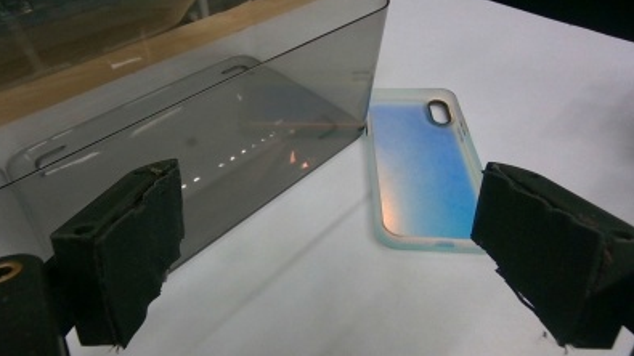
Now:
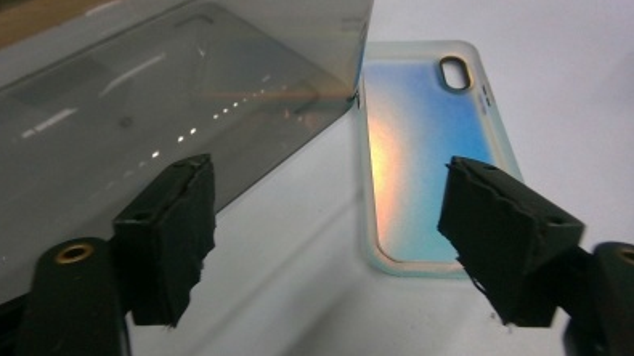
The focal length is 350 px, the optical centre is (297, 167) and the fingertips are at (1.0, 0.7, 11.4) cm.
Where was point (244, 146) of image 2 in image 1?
[281, 162]
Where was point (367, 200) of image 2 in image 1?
[375, 198]
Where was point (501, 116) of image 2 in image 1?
[474, 143]
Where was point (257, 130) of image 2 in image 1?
[290, 150]
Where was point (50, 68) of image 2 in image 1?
[131, 101]
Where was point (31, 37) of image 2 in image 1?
[114, 80]
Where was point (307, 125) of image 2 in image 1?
[327, 147]
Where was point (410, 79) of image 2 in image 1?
[405, 115]
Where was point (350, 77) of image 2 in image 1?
[360, 113]
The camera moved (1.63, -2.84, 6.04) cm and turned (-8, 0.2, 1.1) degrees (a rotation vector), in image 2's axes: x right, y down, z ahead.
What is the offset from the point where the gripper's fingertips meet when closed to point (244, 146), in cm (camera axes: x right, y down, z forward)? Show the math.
Match in image 1: (281, 162)
Lens distortion: small
Corrected for the turn = (281, 162) rotated by (8, -0.2, -1.1) degrees = (279, 113)
Shift in x = 279 - 244 = 35 px
Pixels from centre = 279 - 297 = -18 px
Depth = (focal length × move right - pixels from centre × move ahead) / shift = (350 × 1.63 - (-18) × 6.04) / 35 = (570.5 - (-108.72)) / 35 = 679.22 / 35 = 19.4 cm
Right of the camera = (x - centre x) × depth / focal length = (244 - 297) × 19.4 / 350 = -2.9 cm
Down from the camera = (y - centre y) × depth / focal length = (146 - 167) × 19.4 / 350 = -1.2 cm
Offset = (right, down, depth) - fingertips = (-2.9, -1.2, 19.4) - (1.0, 0.7, 11.4) = (-3.9, -1.9, 8.0) cm
Would the fingertips close on that exact spot? no
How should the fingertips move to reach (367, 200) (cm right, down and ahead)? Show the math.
Match in image 1: (375, 198)
Lens distortion: small
Corrected for the turn = (375, 198) rotated by (8, -0.2, -1.1) degrees = (374, 148)
Shift in y = 148 - 200 = -52 px
Pixels from centre = 148 - 167 = -19 px
Depth = (focal length × move down - pixels from centre × move ahead) / shift = (350 × (-2.84) - (-19) × 6.04) / (-52) = (-994 - (-114.76)) / (-52) = -879.24 / (-52) = 16.9 cm
Right of the camera = (x - centre x) × depth / focal length = (367 - 297) × 16.9 / 350 = 3.4 cm
Down from the camera = (y - centre y) × depth / focal length = (200 - 167) × 16.9 / 350 = 1.6 cm
Offset = (right, down, depth) - fingertips = (3.4, 1.6, 16.9) - (1.0, 0.7, 11.4) = (2.4, 0.9, 5.5) cm
Would the fingertips close on that exact spot? no
